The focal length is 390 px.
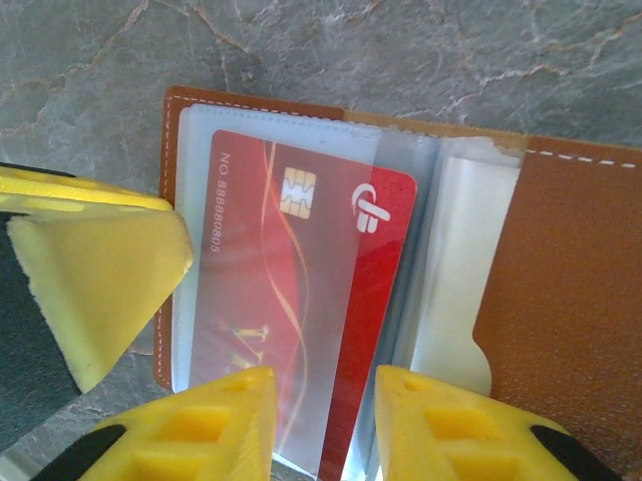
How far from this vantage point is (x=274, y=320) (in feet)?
0.330

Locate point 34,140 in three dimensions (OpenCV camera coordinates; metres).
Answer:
(-0.123, -0.041, 0.164)

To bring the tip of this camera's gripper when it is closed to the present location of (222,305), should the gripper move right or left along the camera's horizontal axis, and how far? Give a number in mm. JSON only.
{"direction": "left", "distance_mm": 29}

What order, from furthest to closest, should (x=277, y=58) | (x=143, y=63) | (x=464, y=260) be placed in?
(x=143, y=63), (x=277, y=58), (x=464, y=260)

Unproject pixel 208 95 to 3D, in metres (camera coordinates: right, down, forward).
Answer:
(-0.034, -0.042, 0.114)

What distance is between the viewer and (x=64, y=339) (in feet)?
0.233

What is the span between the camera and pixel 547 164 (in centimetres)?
7.4

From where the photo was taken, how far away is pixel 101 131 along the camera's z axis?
14.3 cm

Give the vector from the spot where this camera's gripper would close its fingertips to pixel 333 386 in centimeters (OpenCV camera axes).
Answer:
(0.2, 0.2, 0.4)

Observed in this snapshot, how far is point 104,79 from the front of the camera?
137mm

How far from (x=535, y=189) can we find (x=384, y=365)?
4.9cm

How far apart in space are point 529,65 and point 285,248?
0.065 m

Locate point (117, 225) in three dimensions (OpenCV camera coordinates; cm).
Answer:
(-4.3, -0.2, 8.1)

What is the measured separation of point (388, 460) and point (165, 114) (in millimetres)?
111

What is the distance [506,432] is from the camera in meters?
0.062

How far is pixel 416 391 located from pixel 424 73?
0.068 metres

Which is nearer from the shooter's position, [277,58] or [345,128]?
[345,128]

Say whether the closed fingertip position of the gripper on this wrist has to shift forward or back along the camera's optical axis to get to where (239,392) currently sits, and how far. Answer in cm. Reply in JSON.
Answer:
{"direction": "back", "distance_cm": 1.7}

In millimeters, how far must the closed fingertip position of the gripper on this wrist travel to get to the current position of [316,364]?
6

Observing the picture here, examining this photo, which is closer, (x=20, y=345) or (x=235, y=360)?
(x=20, y=345)

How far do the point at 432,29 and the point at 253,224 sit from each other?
6.1 centimetres

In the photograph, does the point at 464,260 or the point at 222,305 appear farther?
the point at 222,305

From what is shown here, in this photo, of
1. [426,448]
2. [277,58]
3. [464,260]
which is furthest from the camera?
[277,58]

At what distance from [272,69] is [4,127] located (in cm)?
14.6

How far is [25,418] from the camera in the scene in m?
0.070

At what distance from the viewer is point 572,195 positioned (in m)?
0.073

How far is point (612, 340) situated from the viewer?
2.82 inches
